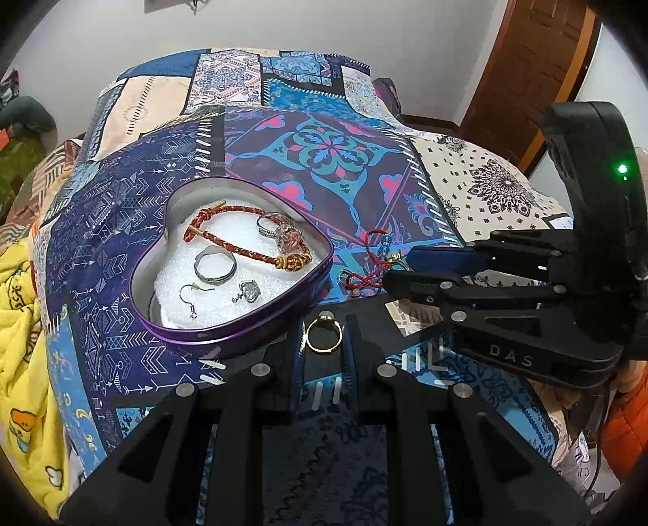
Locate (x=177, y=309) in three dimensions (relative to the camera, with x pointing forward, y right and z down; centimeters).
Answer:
(9.8, -6.7, 2.2)

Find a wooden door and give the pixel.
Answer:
[535, 61]

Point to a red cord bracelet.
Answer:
(378, 261)

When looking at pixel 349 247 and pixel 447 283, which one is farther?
pixel 349 247

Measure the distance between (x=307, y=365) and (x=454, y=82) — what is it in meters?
2.225

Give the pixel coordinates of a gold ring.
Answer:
[323,337]

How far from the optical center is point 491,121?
4.574 feet

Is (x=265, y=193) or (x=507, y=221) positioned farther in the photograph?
(x=507, y=221)

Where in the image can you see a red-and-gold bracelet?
(243,239)

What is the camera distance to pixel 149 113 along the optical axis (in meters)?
0.334

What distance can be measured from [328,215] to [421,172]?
0.125 metres

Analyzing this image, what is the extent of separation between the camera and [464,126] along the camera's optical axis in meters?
1.669

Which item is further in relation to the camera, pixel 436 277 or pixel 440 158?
pixel 440 158

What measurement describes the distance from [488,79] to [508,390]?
2.215 metres

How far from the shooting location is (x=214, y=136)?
0.188 m

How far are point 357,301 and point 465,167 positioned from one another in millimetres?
249

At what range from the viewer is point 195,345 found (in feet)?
0.300

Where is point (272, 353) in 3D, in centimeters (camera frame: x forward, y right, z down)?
(9.1, -2.1, 3.6)

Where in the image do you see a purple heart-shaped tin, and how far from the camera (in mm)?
(227, 340), 96 mm

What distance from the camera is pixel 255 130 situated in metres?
0.202

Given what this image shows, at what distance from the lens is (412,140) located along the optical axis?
0.255 m

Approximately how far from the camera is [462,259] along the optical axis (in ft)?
0.469

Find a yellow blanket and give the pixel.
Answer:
(20, 324)
